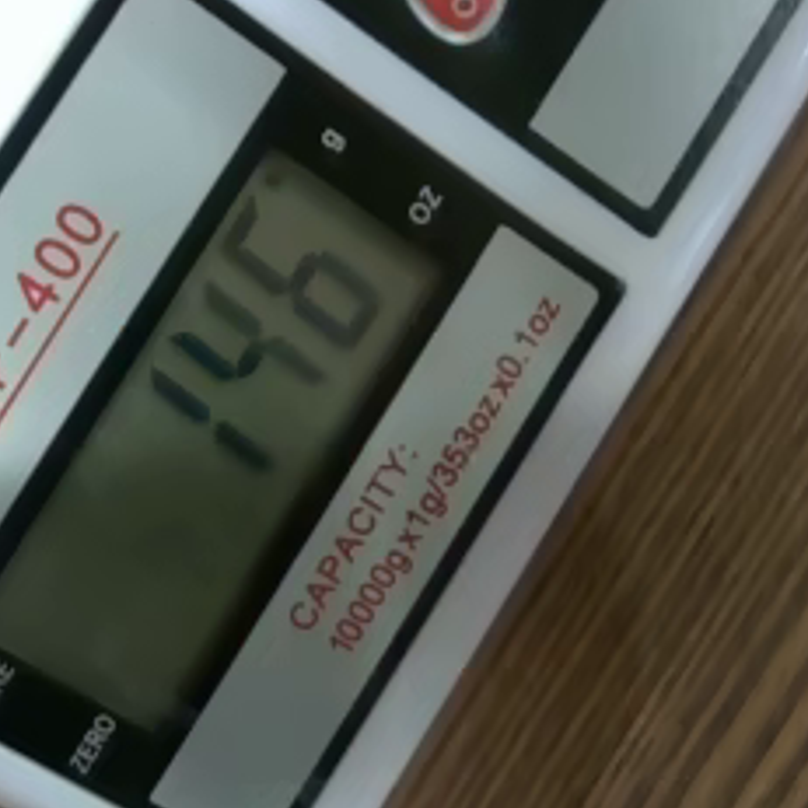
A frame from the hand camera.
If the robot kept only the right half of the image, would the display still be visible?
=> no
If the camera turned toward the display and badly overshot, from which edge of the view would the display leave, right or left?
=> right
